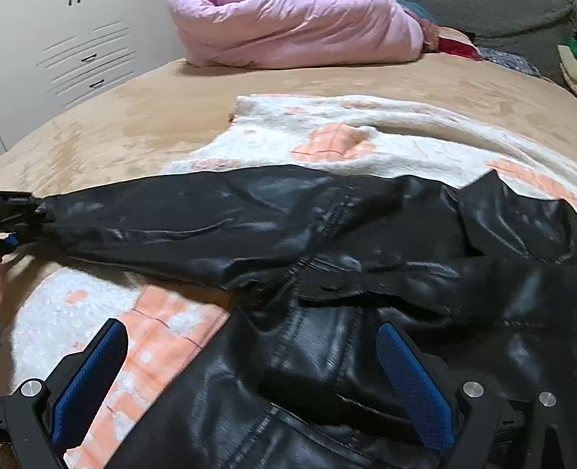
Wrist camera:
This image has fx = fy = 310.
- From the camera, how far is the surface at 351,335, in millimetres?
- The surface at 351,335 sits about 176 millimetres away.
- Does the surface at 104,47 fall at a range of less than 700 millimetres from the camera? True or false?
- false
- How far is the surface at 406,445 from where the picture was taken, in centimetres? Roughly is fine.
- The surface at 406,445 sits about 14 centimetres away.
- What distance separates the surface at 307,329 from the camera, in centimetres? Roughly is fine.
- Looks like 18 centimetres.
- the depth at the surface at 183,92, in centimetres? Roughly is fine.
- 74 centimetres.
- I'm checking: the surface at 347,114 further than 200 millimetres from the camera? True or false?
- true
